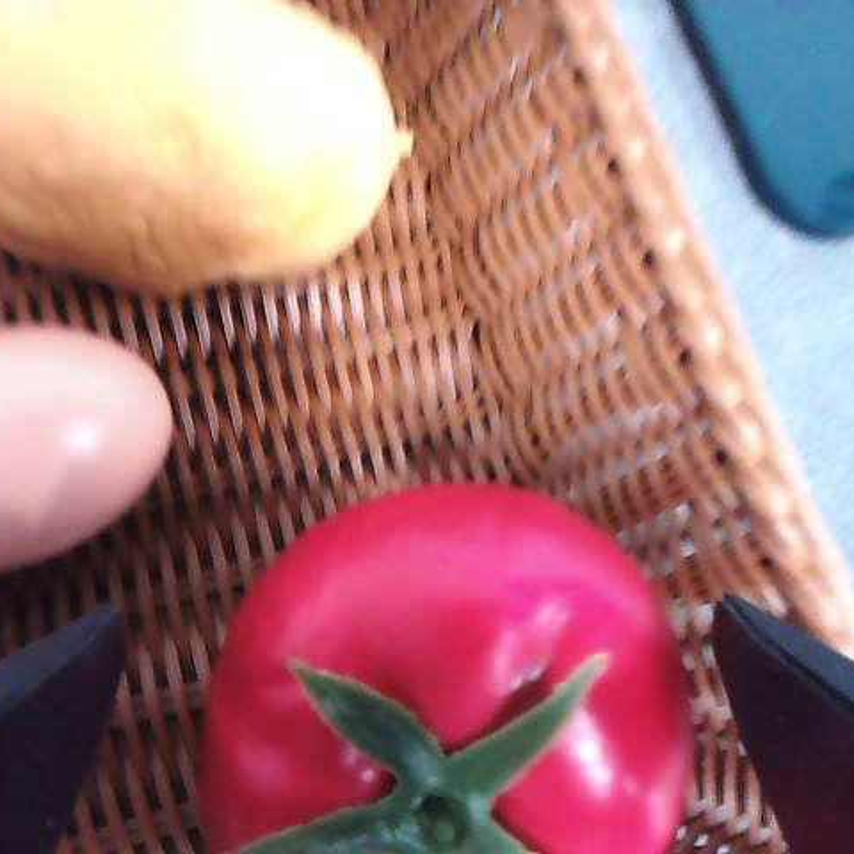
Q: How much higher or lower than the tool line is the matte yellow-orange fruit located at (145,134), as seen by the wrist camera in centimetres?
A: 6.9 cm up.
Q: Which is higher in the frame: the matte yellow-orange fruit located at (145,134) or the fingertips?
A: The matte yellow-orange fruit located at (145,134).
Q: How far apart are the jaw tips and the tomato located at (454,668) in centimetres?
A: 1.3 cm.
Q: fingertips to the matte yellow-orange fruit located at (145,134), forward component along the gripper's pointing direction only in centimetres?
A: 4.7 cm.
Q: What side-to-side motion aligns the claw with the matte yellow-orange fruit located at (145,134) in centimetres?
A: 5.0 cm to the left.
